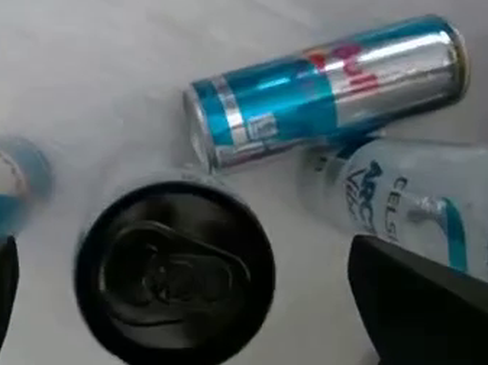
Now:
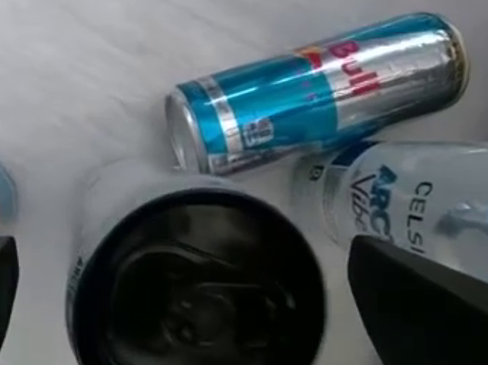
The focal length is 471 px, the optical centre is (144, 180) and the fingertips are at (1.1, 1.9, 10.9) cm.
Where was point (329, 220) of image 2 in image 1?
[327, 208]
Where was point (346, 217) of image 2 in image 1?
[341, 207]
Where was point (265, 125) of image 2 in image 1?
[269, 121]
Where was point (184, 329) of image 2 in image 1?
[161, 288]
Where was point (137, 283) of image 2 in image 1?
[124, 252]
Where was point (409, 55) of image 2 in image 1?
[409, 57]
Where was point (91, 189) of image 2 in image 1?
[109, 174]
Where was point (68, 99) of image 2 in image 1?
[100, 90]
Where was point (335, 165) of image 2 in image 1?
[337, 158]
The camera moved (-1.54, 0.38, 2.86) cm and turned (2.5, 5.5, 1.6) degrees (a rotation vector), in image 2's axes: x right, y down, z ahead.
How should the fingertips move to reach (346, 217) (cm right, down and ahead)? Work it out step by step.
In image 1: (341, 207)
Lens distortion: small
Without the rotation = (341, 207) rotated by (-2.5, -5.5, -1.6) degrees = (291, 222)
Disparity in x = 291 - 346 = -55 px
Pixels from centre = 291 - 144 = 147 px
Depth = (focal length · move right - pixels from centre · move ahead) / disparity = (471 · (-1.54) - 147 · 2.86) / (-55) = (-725.34 - 420.42) / (-55) = -1145.76 / (-55) = 20.8 cm
Right of the camera = (x - centre x) · depth / focal length = (346 - 144) · 20.8 / 471 = 8.9 cm
Down from the camera = (y - centre y) · depth / focal length = (217 - 180) · 20.8 / 471 = 1.6 cm
From the fingertips = (right, down, depth) - fingertips = (8.9, 1.6, 20.8) - (1.1, 1.9, 10.9) = (7.8, -0.3, 9.9) cm
Between the fingers? no
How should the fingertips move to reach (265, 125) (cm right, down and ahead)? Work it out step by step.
In image 1: (269, 121)
Lens distortion: small
Without the rotation = (269, 121) rotated by (-2.5, -5.5, -1.6) degrees = (220, 140)
Disparity in x = 220 - 265 = -45 px
Pixels from centre = 220 - 144 = 76 px
Depth = (focal length · move right - pixels from centre · move ahead) / disparity = (471 · (-1.54) - 76 · 2.86) / (-45) = (-725.34 - 217.36) / (-45) = -942.7 / (-45) = 20.9 cm
Right of the camera = (x - centre x) · depth / focal length = (265 - 144) · 20.9 / 471 = 5.4 cm
Down from the camera = (y - centre y) · depth / focal length = (125 - 180) · 20.9 / 471 = -2.4 cm
From the fingertips = (right, down, depth) - fingertips = (5.4, -2.4, 20.9) - (1.1, 1.9, 10.9) = (4.3, -4.3, 10.0) cm
Between the fingers? no
